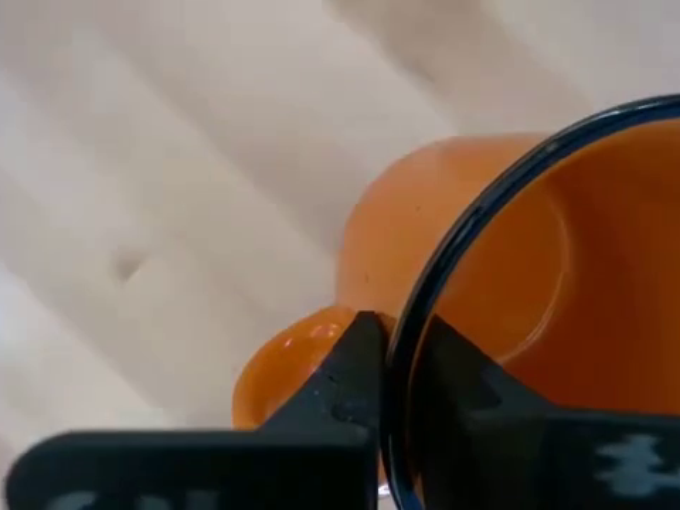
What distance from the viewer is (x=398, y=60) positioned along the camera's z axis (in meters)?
0.226

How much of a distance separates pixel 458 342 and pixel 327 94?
18.1 centimetres

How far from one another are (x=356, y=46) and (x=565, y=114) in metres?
0.107

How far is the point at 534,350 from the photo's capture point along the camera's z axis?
0.160 meters

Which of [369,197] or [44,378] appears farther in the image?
[44,378]

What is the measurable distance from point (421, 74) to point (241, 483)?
22.3cm

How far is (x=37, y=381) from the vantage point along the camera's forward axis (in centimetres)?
28.6

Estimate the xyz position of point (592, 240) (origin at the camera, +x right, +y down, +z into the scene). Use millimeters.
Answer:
(83, -5, 150)

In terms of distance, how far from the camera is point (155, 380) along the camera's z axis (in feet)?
0.890

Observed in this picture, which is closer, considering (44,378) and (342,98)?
(342,98)

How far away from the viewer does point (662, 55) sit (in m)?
0.207

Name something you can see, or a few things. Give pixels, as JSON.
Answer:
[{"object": "handle", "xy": [288, 371]}]

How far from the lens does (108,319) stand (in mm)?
271

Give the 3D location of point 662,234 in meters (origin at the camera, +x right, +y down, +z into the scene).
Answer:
(0.092, -0.006, 0.130)

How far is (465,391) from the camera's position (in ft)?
0.215

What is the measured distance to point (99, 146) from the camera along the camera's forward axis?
0.848ft

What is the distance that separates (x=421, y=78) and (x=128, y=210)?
0.575 ft

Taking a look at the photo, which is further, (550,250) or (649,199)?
(550,250)
